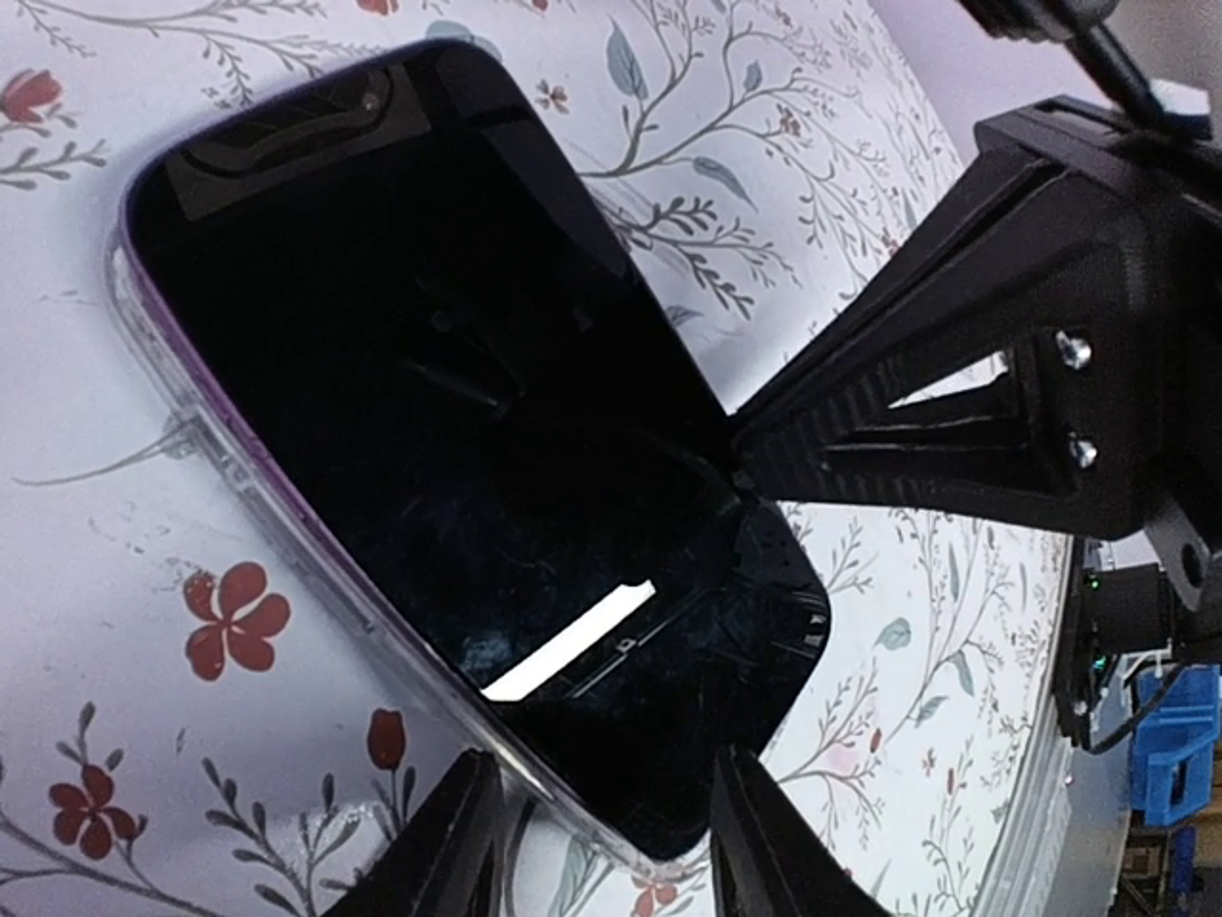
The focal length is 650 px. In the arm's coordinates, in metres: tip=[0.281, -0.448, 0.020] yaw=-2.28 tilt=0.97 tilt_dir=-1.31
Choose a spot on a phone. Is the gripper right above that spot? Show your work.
Phone: at (440, 421)
Going straight down, the gripper lands at: (590, 774)
Error right in the picture ~ -0.031 m
Error up in the picture ~ 0.053 m
Picture right, in the arm's axes = (cos(yaw), sin(yaw)) = (cos(-2.28), sin(-2.28)) = (-0.651, -0.759)
Picture up, in the arm's axes = (-sin(yaw), cos(yaw)) = (0.759, -0.651)
Move = error right * picture right + error up * picture up = -0.031 * (-0.651, -0.759) + 0.053 * (0.759, -0.651) = (0.060, -0.011) m
Goal = tip + move = (0.281, -0.448) + (0.060, -0.011) = (0.341, -0.459) m
Distance to move = sqrt(0.060**2 + (-0.011)**2) = 0.061 m
Lined up (within 0.02 m)? 0.061 >= 0.02, so no
